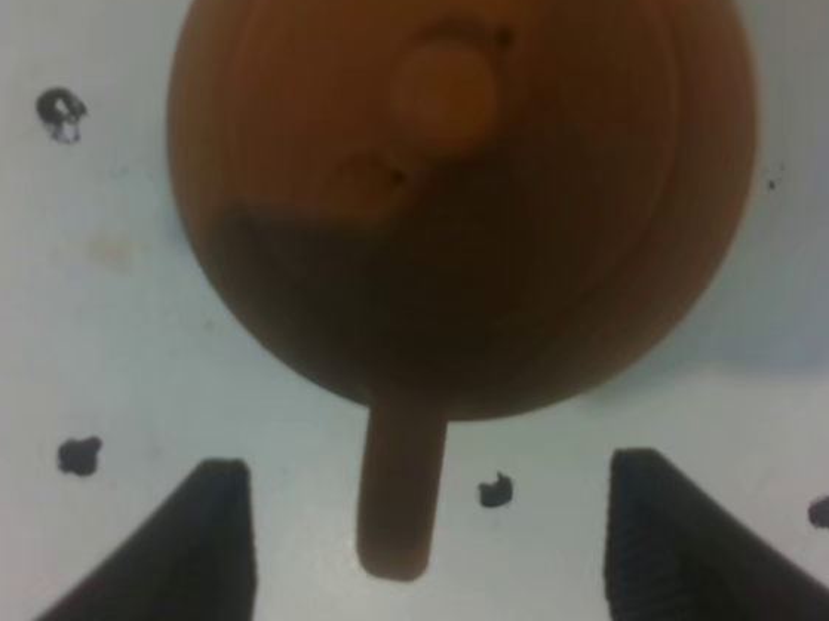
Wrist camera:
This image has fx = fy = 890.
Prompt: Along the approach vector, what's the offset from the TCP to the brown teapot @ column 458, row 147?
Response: ~0.3 inches

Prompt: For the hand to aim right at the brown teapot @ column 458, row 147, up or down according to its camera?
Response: up

